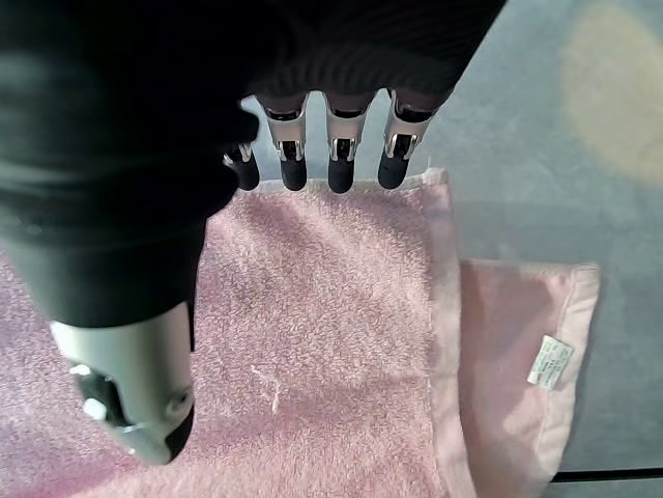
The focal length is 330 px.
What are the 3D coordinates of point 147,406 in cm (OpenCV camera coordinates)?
(-3.6, 3.1, 7.0)

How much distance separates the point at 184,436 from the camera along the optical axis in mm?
87

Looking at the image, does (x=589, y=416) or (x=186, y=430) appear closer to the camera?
(x=186, y=430)

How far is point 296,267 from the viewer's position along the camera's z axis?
20.6 cm

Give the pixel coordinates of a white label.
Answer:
(549,361)

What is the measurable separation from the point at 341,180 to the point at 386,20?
4.69 inches

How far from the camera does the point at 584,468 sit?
29.1 cm

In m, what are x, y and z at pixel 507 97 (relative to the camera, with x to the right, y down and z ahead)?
(0.154, -0.133, 0.258)

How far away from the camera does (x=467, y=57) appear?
82 millimetres

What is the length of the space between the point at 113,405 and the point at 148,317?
0.075 feet

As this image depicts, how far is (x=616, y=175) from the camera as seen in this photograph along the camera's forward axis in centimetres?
26.1

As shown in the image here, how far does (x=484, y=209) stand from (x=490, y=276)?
6.1cm

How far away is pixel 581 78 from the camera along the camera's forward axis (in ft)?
0.827

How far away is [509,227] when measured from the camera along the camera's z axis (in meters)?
0.273

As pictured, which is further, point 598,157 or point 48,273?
point 598,157

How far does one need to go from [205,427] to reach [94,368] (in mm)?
157

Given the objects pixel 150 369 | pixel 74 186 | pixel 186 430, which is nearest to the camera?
pixel 74 186

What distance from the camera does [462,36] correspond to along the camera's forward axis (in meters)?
0.071
